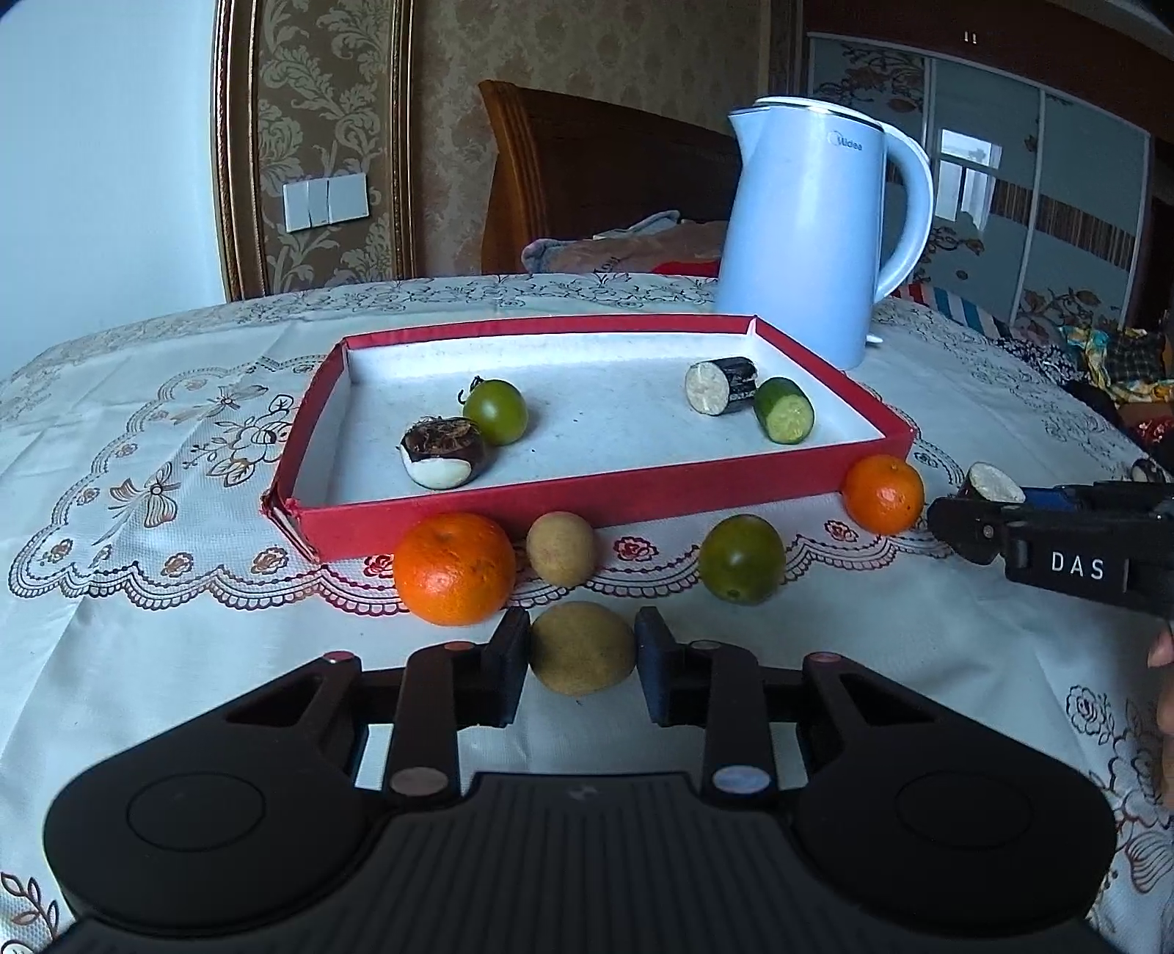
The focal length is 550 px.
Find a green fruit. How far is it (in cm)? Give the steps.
Location: (742, 558)
Opposite edges: (741, 514), (741, 605)
Size in the image = 605 - 514 = 91 px
Real size ≈ 3.4 cm
Distance from the camera = focal length · real size / size in the image = 550 · 3.4 / 91 = 20.5 cm
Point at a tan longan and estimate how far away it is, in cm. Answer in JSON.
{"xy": [582, 648], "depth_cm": 13.7}
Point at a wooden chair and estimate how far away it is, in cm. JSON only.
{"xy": [587, 184], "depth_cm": 127.2}
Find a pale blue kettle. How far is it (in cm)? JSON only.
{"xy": [815, 241], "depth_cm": 39.1}
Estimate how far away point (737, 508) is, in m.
0.26
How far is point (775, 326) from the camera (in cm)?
43.1
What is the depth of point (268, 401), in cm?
33.9
